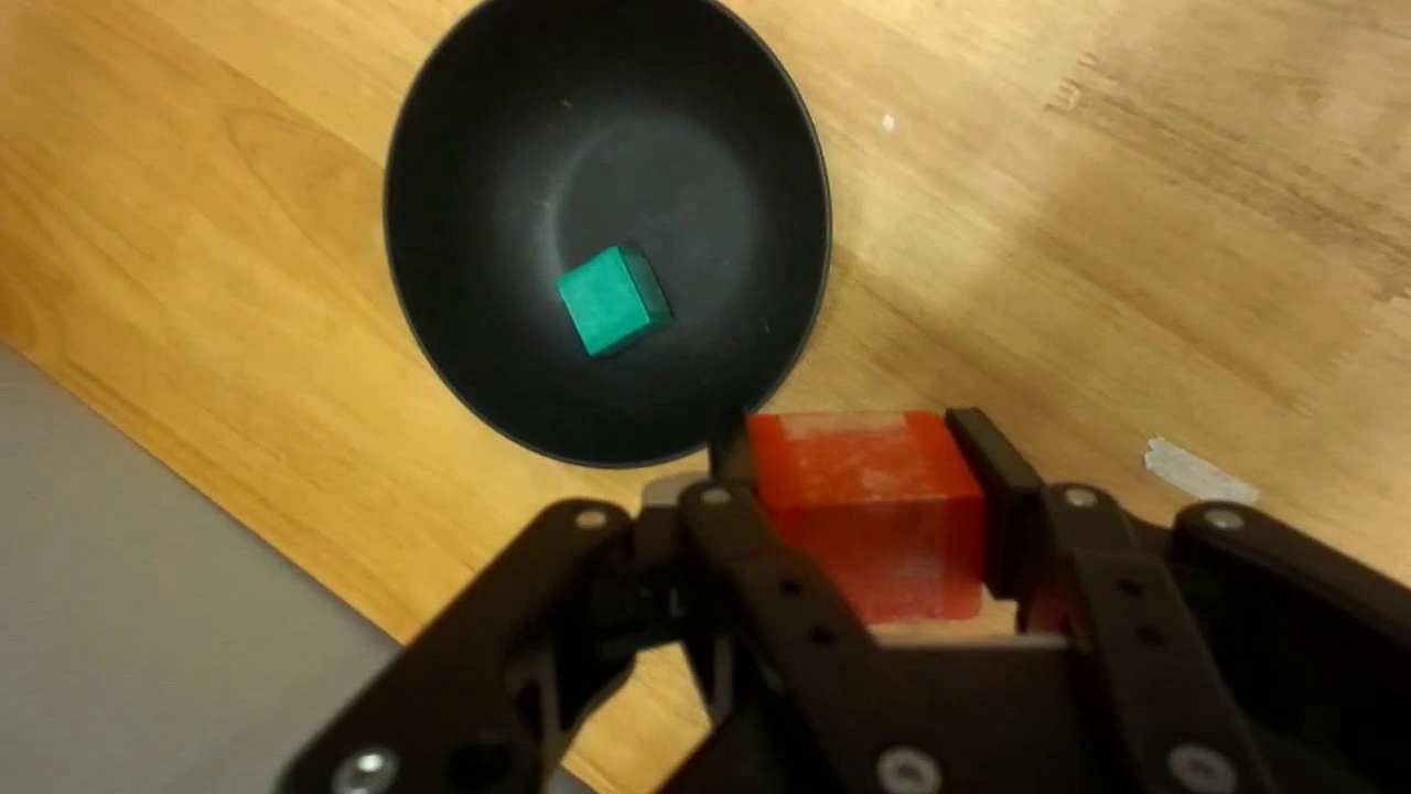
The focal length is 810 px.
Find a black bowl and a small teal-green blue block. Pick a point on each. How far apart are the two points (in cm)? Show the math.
Black bowl: at (695, 199), depth: about 33.6 cm
Small teal-green blue block: at (609, 300), depth: about 32.8 cm
Difference across the image: about 5.5 cm
Depth difference = 33.6 - 32.8 = 0.8 cm
Straight-line distance = sqrt(difference across the image^2 + depth difference^2) = sqrt(5.5^2 + 0.8^2) = 5.6 cm
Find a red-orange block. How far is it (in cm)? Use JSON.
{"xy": [871, 486], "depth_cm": 14.1}
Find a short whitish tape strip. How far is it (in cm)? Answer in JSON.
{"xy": [1201, 473], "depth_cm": 30.1}
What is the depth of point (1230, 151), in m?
0.28
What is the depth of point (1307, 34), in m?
0.27
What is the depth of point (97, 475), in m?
0.43
